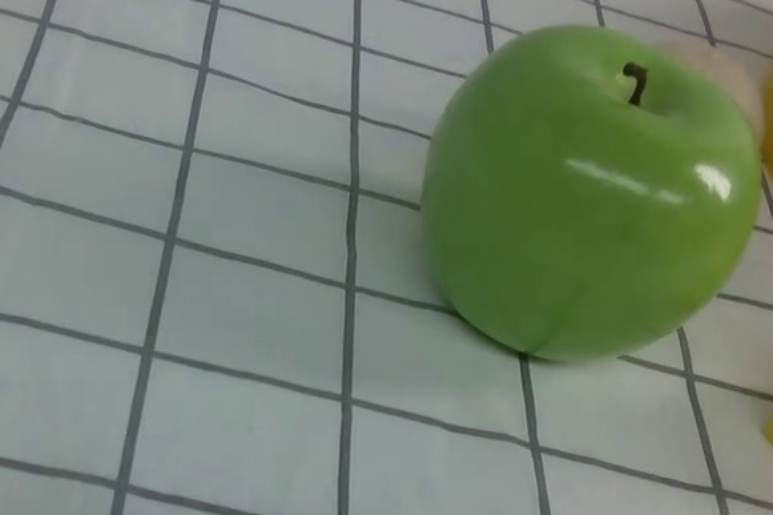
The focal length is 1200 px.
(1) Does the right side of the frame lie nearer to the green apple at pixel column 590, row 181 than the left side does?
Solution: yes
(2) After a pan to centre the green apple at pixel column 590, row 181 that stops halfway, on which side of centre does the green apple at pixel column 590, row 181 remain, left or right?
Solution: right
